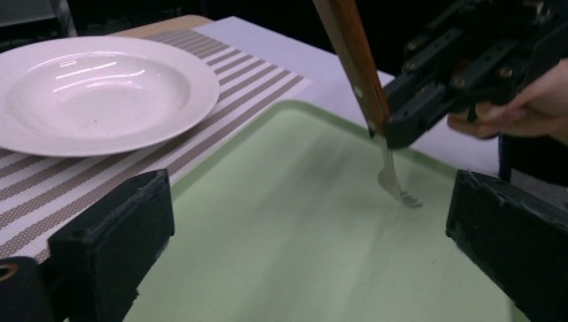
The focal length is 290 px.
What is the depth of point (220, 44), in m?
0.47
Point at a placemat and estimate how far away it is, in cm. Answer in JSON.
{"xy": [50, 185], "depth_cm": 22.2}
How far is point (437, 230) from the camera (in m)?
0.25
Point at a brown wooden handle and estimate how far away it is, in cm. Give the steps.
Pixel: (354, 61)
Edge pixels: (345, 69), (372, 57)
Size in the image = √((372 - 345)² + (69 - 57)²) = 30 px
Actual size ≈ 1.3 cm
Distance = focal length · actual size / size in the image = 290 · 1.3 / 30 = 12.6 cm
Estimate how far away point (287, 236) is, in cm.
22.4
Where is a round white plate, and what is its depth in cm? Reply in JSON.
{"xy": [103, 95], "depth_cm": 30.4}
